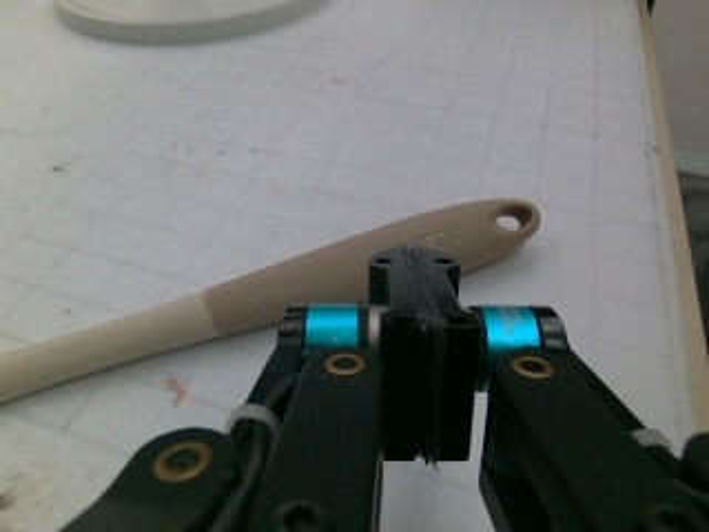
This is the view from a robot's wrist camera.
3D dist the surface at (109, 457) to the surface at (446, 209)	13 cm
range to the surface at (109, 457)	13 cm
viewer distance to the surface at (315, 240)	19 cm
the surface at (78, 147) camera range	23 cm
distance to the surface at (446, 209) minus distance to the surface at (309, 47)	-13 cm
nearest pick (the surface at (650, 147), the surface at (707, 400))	The surface at (707, 400)
